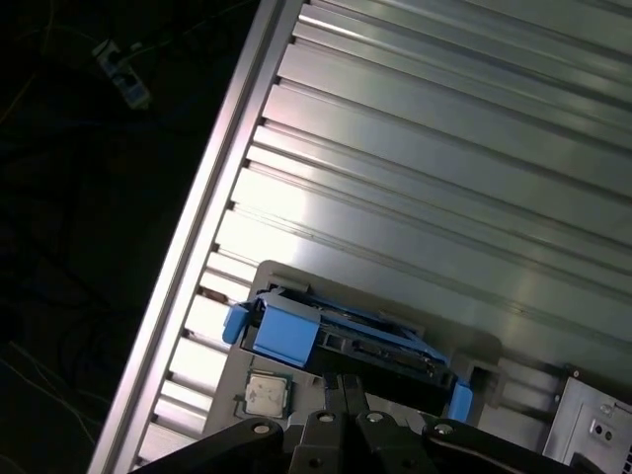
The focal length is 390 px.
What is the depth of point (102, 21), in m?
1.168
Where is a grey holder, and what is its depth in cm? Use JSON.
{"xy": [270, 272], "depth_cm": 33.5}
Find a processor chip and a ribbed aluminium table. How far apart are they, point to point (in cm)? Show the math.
Processor chip: pixel (266, 395), depth ~ 31.7 cm
Ribbed aluminium table: pixel (444, 149), depth ~ 34.1 cm
Offset across the image ~ 25.7 cm
Depth offset = 34.1 - 31.7 = 2.4 cm
Straight-line distance = sqrt(offset across the image**2 + depth offset**2) = sqrt(25.7**2 + 2.4**2) = 25.8 cm
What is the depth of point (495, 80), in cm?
34.2
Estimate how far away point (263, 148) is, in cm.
34.7
